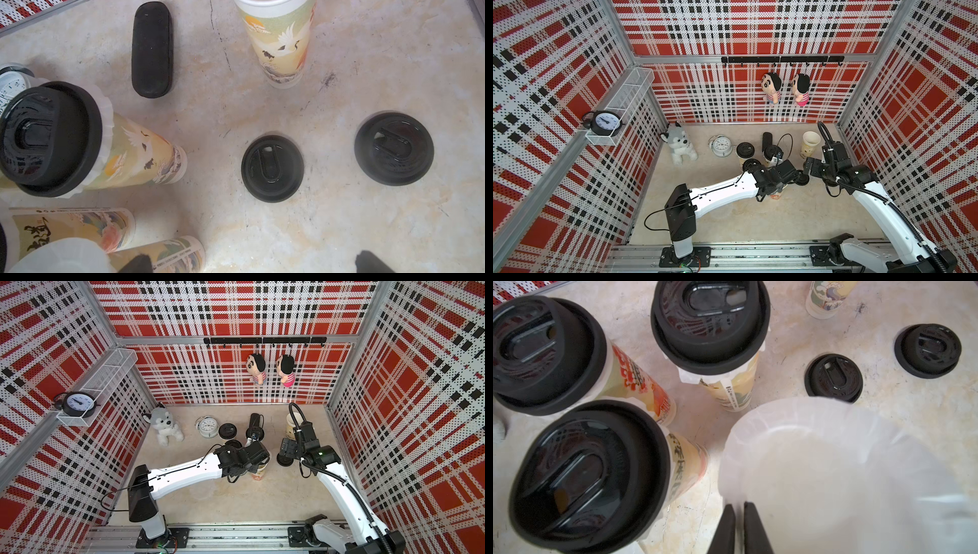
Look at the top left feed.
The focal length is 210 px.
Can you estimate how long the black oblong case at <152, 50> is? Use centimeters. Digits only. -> 16.3
